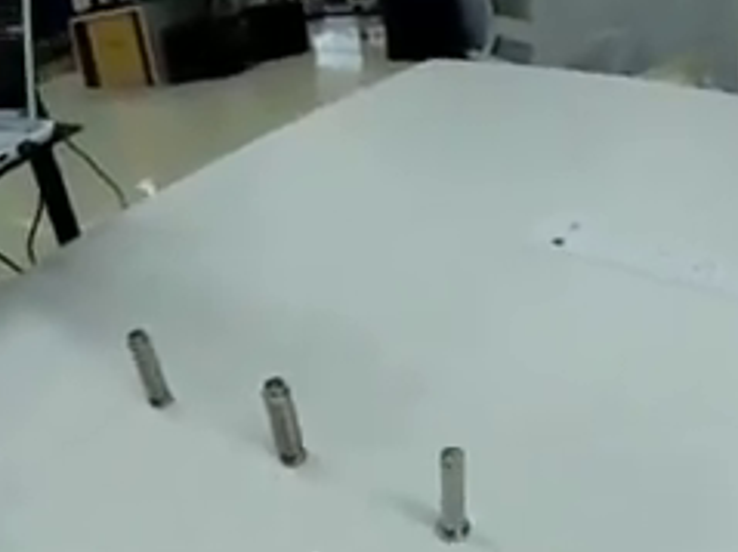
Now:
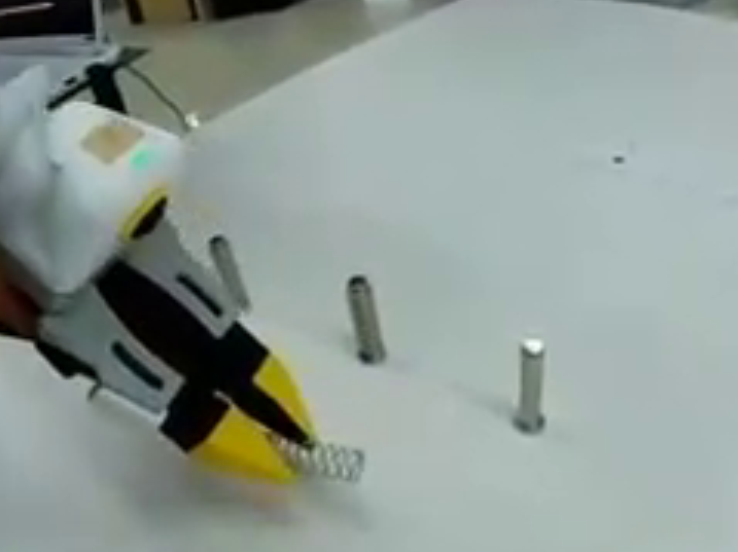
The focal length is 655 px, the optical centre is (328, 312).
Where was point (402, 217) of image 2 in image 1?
[333, 305]
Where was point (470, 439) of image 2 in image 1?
[393, 547]
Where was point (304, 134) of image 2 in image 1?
[239, 214]
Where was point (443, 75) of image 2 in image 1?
[383, 151]
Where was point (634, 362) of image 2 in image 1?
[569, 460]
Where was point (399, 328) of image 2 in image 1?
[324, 426]
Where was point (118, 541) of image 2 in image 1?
out of view
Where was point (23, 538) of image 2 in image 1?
out of view
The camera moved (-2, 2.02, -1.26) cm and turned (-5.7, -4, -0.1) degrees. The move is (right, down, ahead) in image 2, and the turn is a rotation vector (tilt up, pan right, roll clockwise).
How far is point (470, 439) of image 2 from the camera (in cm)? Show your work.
Same point in image 1: (393, 547)
Lens distortion: too large to triangulate
Depth ≈ 33.4 cm
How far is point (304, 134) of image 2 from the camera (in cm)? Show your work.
Same point in image 1: (239, 214)
Lens distortion: small
Corrected for the turn = (239, 214) rotated by (5.7, 4, 0.1) degrees = (284, 147)
Shift in x = 284 - 304 = -20 px
Pixels from centre = 284 - 328 = -44 px
Depth = (focal length × move right - pixels from centre × move ahead) / shift = (655 × (-2) - (-44) × (-1.26)) / (-20) = (-1310 - 55.44) / (-20) = -1365.44 / (-20) = 68.3 cm
